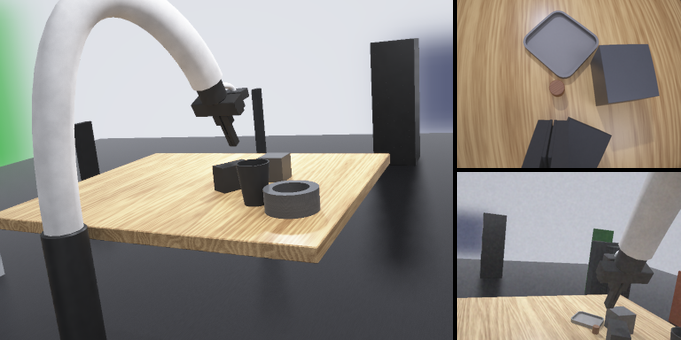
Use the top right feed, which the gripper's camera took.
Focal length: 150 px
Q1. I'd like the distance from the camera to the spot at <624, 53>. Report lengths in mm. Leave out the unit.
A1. 158

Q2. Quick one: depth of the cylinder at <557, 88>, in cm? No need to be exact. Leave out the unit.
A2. 19

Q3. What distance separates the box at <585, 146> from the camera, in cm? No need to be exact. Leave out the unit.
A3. 14

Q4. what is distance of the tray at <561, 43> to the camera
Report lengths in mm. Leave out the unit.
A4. 223

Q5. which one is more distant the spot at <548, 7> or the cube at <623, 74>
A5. spot at <548, 7>

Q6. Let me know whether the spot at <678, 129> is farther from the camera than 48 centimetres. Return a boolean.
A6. False

